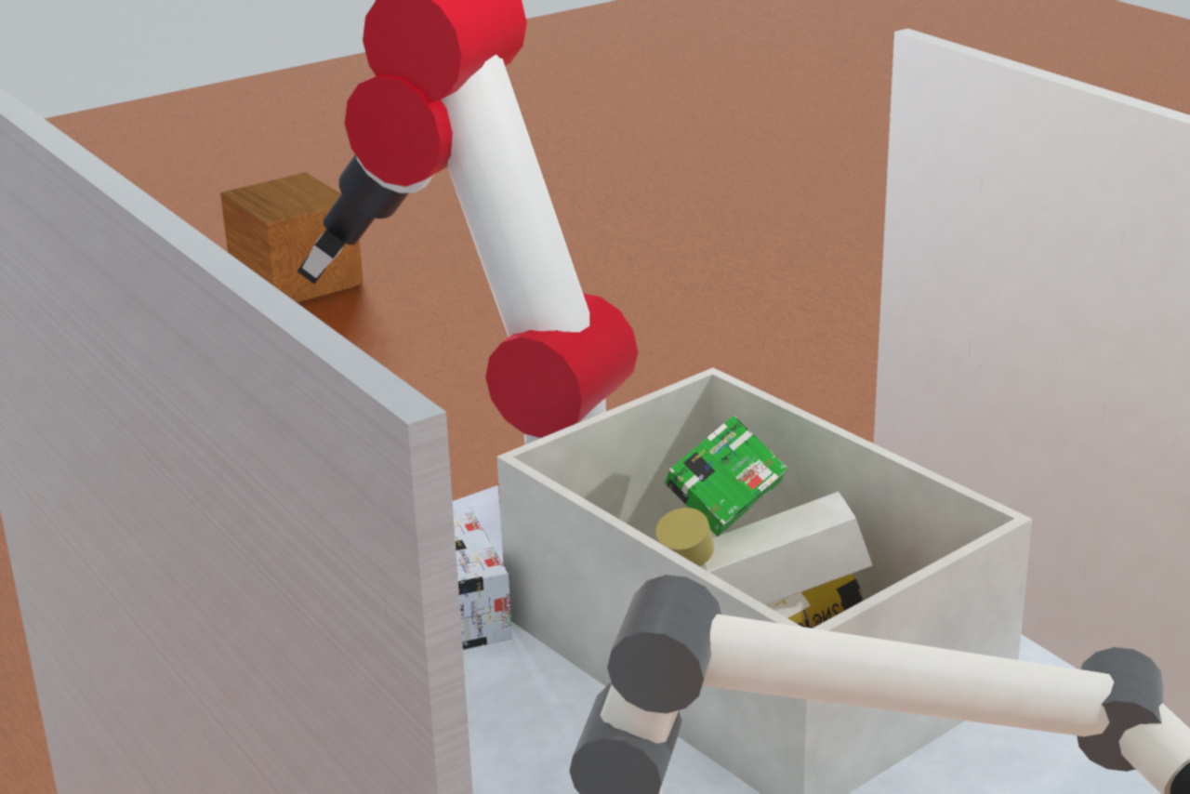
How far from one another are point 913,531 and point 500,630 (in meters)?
0.378

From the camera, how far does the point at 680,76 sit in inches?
239.30

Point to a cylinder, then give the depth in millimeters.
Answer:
(686, 535), 1553 millimeters

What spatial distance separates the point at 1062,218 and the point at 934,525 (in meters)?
0.467

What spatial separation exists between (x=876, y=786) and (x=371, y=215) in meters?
0.741

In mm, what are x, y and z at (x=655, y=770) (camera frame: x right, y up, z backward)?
(39, -240, -1174)

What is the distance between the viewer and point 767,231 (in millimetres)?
4840

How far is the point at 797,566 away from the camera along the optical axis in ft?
5.063

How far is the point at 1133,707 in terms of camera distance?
50.36 inches

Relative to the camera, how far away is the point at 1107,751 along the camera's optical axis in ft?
4.269

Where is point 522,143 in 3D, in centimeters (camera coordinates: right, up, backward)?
(-6.7, 23.6, -170.2)

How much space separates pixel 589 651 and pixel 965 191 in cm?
72.1

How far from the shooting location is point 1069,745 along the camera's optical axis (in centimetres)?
149.6

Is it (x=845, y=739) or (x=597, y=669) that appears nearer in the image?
(x=845, y=739)

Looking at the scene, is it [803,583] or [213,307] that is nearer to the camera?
[213,307]

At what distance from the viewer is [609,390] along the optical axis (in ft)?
5.831

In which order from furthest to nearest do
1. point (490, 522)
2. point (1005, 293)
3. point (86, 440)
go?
point (1005, 293) > point (490, 522) > point (86, 440)

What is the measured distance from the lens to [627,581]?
1505 millimetres
